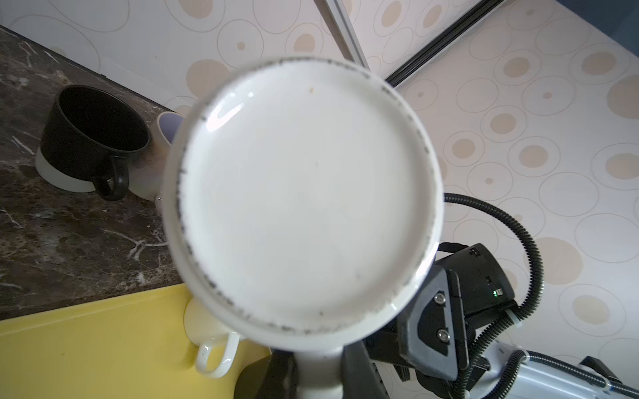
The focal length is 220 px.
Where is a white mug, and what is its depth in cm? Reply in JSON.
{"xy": [303, 196], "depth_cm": 5.6}
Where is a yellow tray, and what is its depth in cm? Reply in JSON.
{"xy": [111, 348], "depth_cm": 24.3}
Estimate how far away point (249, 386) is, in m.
0.313
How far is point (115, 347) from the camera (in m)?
0.246
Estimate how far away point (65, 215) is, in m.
0.272
